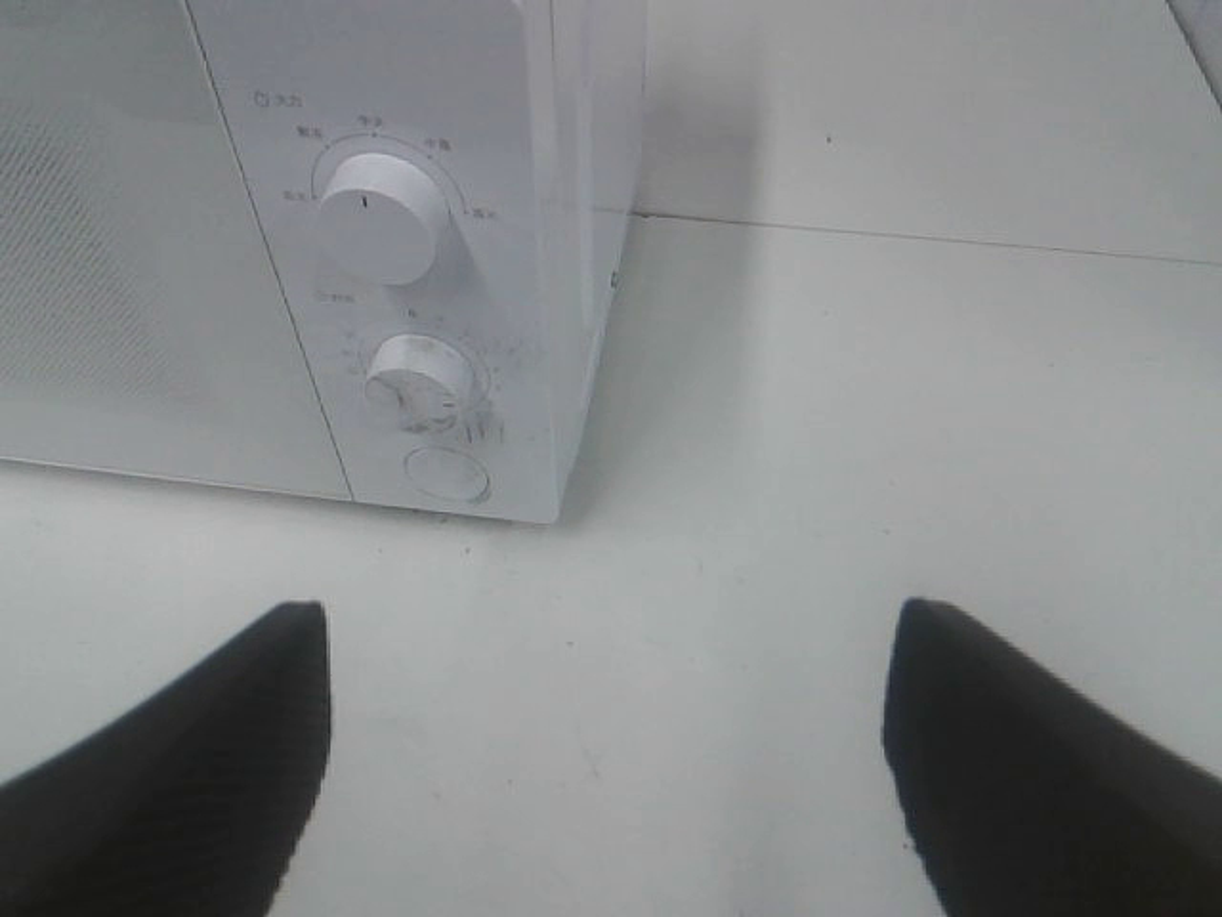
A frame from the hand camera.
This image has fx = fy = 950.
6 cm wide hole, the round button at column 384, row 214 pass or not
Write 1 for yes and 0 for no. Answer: 1
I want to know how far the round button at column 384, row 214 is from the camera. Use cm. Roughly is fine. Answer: 28 cm
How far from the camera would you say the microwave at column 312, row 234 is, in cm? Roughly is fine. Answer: 31 cm
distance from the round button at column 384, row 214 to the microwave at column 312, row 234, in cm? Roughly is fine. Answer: 4 cm
